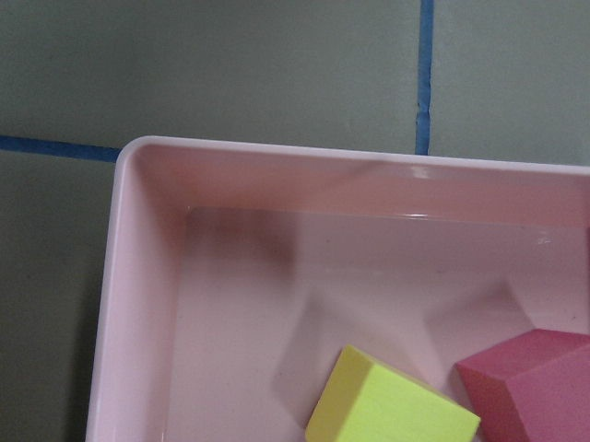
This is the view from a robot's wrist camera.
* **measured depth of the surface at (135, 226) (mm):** 204
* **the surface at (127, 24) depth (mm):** 307
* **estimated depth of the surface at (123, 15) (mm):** 308
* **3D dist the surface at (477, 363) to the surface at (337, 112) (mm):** 190
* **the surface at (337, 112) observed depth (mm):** 306
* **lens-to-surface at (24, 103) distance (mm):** 294
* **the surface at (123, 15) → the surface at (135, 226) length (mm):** 190
